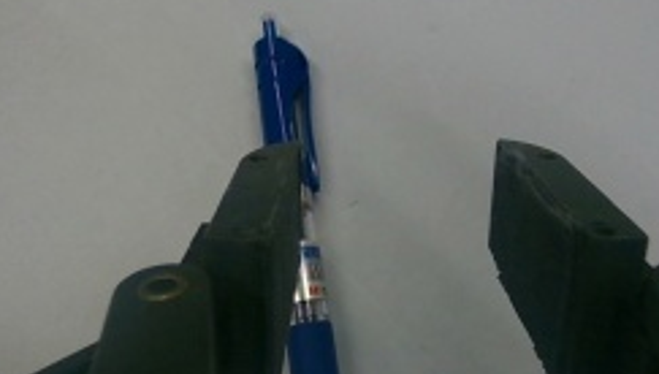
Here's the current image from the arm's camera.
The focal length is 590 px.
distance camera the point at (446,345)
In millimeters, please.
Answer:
150 mm
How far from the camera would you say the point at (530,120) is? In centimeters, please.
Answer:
17 cm
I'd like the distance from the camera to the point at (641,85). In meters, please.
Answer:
0.17 m
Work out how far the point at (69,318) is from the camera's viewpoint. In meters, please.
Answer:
0.16 m
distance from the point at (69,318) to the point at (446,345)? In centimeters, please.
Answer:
10 cm
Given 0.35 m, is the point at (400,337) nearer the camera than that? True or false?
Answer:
true
